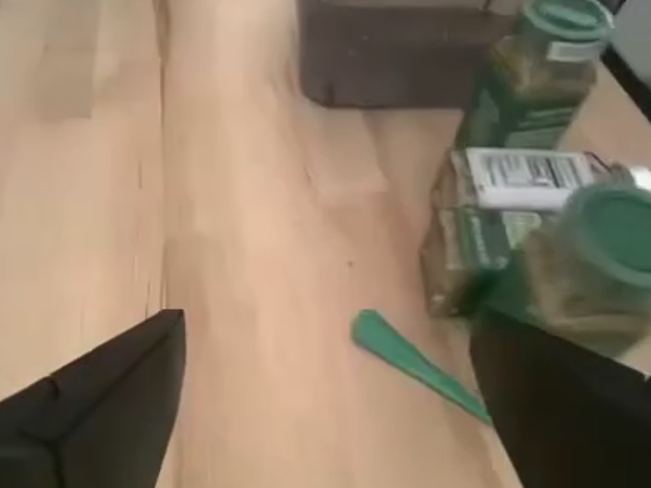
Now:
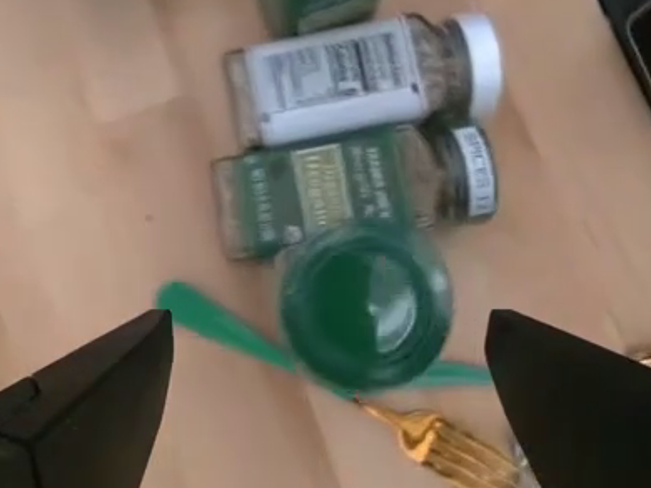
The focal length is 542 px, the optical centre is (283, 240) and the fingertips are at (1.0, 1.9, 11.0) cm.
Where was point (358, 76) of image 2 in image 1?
[550, 176]
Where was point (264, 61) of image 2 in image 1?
[480, 156]
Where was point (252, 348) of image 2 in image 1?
[437, 383]
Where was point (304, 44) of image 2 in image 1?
[510, 152]
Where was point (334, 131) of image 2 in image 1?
[533, 206]
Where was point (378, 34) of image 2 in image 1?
[564, 156]
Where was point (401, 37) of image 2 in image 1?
[580, 162]
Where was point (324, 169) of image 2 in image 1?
[528, 226]
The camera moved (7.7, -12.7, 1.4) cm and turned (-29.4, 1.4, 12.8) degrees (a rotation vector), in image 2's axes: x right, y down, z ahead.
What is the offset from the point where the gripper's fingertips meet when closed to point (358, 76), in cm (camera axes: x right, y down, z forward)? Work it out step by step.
Same point in image 1: (550, 176)
Lens distortion: small
With the camera's turn undone = (550, 176) rotated by (29.4, -1.4, -12.8) degrees = (539, -230)
Shift in y = -230 - 76 = -306 px
Pixels from centre = -230 - 240 = -470 px
Depth = (focal length · move down - pixels from centre · move ahead) / shift = (542 · (-12.7) - (-470) · 1.4) / (-306) = (-6883.4 - (-658)) / (-306) = -6225.4 / (-306) = 20.3 cm
Right of the camera = (x - centre x) · depth / focal length = (358 - 283) · 20.3 / 542 = 2.8 cm
Down from the camera = (y - centre y) · depth / focal length = (76 - 240) · 20.3 / 542 = -6.1 cm
From the fingertips = (right, down, depth) - fingertips = (2.8, -6.1, 20.3) - (1.0, 1.9, 11.0) = (1.8, -8.0, 9.3) cm
Would closing now pinch that exact spot? no
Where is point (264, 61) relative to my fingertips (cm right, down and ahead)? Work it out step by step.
Same point in image 1: (480, 156)
Lens distortion: small
With the camera's turn undone = (480, 156) rotated by (29.4, -1.4, -12.8) degrees = (451, -240)
Shift in y = -240 - 61 = -301 px
Pixels from centre = -240 - 240 = -480 px
Depth = (focal length · move down - pixels from centre · move ahead) / shift = (542 · (-12.7) - (-480) · 1.4) / (-301) = (-6883.4 - (-672)) / (-301) = -6211.4 / (-301) = 20.6 cm
Right of the camera = (x - centre x) · depth / focal length = (264 - 283) · 20.6 / 542 = -0.7 cm
Down from the camera = (y - centre y) · depth / focal length = (61 - 240) · 20.6 / 542 = -6.8 cm
From the fingertips = (right, down, depth) - fingertips = (-0.7, -6.8, 20.6) - (1.0, 1.9, 11.0) = (-1.7, -8.7, 9.6) cm
Would closing now pinch that exact spot? no
